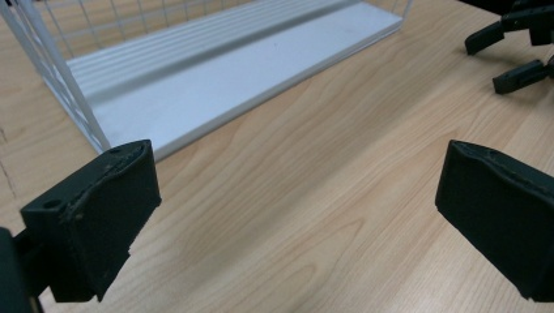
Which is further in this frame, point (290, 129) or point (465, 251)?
point (290, 129)

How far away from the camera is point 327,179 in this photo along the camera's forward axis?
21.3 cm

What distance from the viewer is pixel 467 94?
308 mm

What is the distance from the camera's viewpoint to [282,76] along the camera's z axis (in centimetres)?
27.5

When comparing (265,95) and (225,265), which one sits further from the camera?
(265,95)

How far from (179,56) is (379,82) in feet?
0.693

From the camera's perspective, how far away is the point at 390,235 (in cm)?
18.7

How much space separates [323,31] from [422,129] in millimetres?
167

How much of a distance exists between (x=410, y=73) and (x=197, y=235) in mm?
292

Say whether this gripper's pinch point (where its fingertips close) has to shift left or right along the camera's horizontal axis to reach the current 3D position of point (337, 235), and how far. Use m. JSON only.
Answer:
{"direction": "right", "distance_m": 0.030}

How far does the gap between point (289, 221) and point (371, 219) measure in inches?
2.24

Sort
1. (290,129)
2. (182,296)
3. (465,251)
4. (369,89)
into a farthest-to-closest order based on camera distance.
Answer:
(369,89) > (290,129) > (465,251) > (182,296)

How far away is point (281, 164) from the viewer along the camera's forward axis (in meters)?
0.219

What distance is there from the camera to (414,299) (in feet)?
0.533

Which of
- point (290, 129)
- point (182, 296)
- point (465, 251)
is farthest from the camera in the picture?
point (290, 129)

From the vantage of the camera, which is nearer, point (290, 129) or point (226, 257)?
point (226, 257)

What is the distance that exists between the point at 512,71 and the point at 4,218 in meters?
0.448

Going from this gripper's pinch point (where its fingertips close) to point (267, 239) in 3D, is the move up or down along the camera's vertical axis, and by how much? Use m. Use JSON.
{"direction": "down", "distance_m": 0.050}

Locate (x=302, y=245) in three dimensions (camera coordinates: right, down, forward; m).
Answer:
(0.016, 0.056, 0.179)

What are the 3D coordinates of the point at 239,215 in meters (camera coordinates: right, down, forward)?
(-0.025, 0.039, 0.189)

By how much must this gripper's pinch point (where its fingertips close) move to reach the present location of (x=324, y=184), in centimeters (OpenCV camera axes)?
(2.5, 1.9, 9.9)

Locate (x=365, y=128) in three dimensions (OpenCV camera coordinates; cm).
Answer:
(7.9, -2.6, 25.5)

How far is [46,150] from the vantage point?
0.695 ft

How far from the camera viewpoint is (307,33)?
0.333m

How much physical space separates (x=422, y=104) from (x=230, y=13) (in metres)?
0.250

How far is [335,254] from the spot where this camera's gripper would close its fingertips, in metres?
0.091

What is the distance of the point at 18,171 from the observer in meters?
0.199
